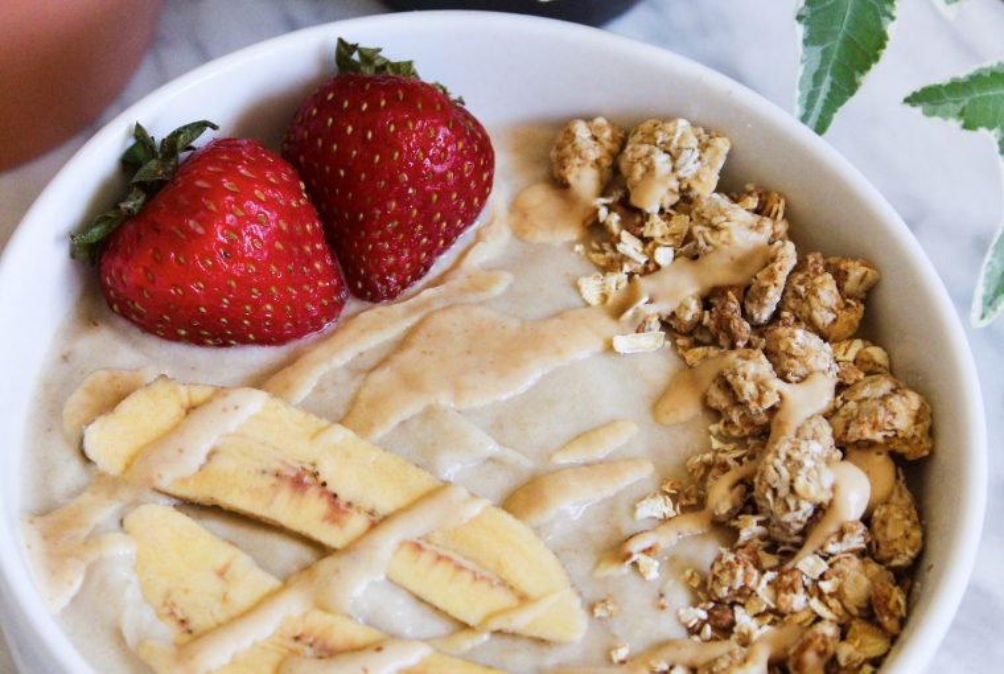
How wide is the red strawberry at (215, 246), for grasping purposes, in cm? Approximately 3 cm
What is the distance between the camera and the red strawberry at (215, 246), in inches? Approximately 13 in
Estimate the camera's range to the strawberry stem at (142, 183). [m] Approximately 0.33 m
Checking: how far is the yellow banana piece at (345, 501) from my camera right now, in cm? Approximately 32 cm
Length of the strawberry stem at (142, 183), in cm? Approximately 3 cm
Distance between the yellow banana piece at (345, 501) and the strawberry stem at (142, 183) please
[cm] Approximately 6 cm
